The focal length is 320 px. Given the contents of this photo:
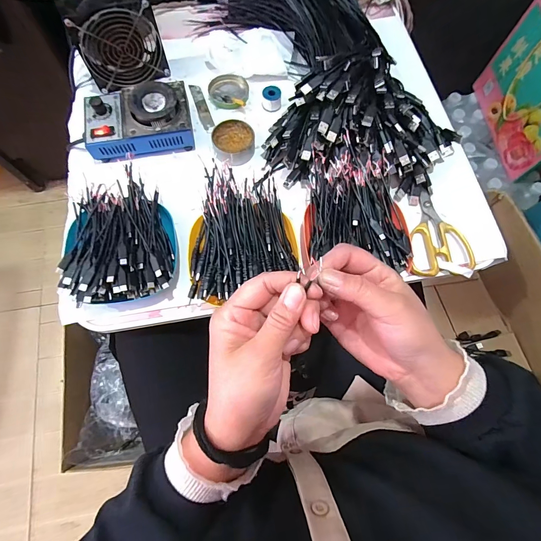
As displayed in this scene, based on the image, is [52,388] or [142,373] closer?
[142,373]

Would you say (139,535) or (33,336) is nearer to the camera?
(139,535)

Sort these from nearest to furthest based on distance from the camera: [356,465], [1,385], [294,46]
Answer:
[356,465] → [294,46] → [1,385]

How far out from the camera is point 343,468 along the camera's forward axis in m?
0.269

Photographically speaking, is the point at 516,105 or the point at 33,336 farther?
the point at 33,336

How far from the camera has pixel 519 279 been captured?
708 millimetres

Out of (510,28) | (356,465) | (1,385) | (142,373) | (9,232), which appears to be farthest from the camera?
(9,232)

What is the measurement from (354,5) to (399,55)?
0.375 feet

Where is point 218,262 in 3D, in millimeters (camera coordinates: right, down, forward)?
(-62, -9, 387)

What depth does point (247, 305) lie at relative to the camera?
23.3 cm

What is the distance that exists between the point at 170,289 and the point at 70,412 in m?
0.436

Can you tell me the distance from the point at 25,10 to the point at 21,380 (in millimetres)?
853

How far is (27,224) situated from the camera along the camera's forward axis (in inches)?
43.26

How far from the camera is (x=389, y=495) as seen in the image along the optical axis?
231 mm

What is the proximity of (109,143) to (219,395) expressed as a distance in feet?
1.338

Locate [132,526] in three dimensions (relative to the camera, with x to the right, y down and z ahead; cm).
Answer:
(-10.0, 18.6, 23.2)

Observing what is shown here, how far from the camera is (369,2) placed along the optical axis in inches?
23.46

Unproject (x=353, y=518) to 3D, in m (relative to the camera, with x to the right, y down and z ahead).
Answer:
(0.057, 0.169, 0.218)

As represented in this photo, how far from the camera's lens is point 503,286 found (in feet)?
2.454

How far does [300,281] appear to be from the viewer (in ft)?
0.748

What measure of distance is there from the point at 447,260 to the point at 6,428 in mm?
1097

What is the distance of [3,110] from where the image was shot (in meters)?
0.782

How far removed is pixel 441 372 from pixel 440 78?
913 millimetres
